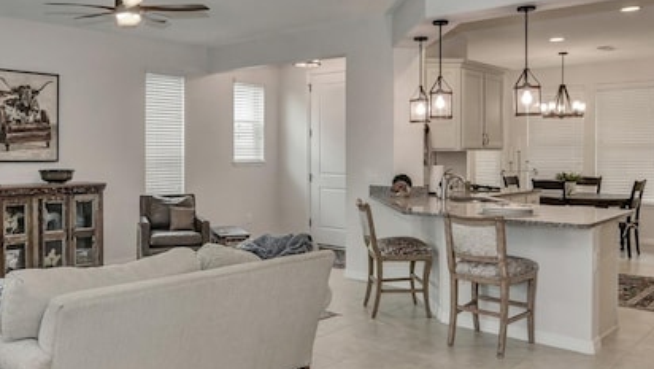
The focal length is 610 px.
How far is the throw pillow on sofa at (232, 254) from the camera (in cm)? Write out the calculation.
Edge pixels: (200, 268), (260, 258)
Real size ≈ 32.5 cm
Size in the image = √((260 - 200)² + (268 - 258)²) = 61 px
Depth = focal length × real size / size in the image = 610 × 32.5 / 61 = 325.0 cm
